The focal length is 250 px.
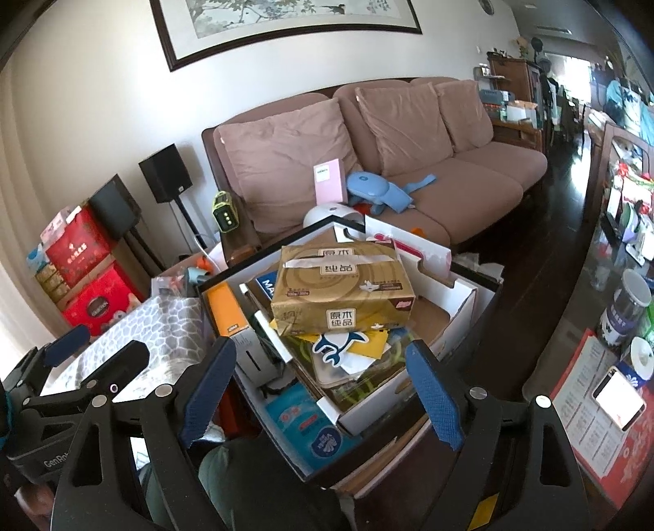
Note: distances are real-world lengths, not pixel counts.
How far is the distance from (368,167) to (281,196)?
48.6cm

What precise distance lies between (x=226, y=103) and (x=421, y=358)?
1.309 meters

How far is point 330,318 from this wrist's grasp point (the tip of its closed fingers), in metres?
0.105

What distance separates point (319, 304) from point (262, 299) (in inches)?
5.52

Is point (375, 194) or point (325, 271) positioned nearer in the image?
point (325, 271)

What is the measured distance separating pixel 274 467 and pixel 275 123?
3.594ft

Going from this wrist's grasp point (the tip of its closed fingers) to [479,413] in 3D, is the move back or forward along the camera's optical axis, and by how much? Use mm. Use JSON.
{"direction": "back", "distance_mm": 74}

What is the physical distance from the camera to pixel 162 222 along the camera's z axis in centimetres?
105.8

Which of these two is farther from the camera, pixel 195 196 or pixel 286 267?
pixel 195 196

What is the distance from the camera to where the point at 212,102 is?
3.056 ft

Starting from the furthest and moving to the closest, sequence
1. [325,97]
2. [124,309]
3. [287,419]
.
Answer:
[325,97] > [124,309] > [287,419]

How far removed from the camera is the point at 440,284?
0.832 ft

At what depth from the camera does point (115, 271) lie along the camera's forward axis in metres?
0.665

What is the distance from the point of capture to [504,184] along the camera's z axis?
89.3 cm

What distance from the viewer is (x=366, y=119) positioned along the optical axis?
106.5 cm

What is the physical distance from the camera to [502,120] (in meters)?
1.295

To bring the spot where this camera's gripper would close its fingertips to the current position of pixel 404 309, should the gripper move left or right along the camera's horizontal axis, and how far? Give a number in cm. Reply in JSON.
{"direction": "right", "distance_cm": 7.9}

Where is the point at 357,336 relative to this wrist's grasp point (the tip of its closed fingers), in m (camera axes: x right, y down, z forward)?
(0.037, 0.030, 0.114)

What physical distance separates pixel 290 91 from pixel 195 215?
81.2cm

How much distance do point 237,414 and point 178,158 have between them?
0.989 metres

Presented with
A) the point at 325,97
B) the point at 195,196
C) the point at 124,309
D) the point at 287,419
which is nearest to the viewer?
the point at 287,419

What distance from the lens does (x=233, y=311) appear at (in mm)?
311

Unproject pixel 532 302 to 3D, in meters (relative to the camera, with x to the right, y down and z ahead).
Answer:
(0.986, 0.150, 0.852)

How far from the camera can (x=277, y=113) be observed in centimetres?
94.1

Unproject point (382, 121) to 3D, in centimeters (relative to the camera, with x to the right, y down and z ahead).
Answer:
(31.2, -73.7, 106.3)

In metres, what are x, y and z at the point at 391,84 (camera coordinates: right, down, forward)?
(0.404, -1.041, 1.092)

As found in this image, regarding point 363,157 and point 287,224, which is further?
point 363,157
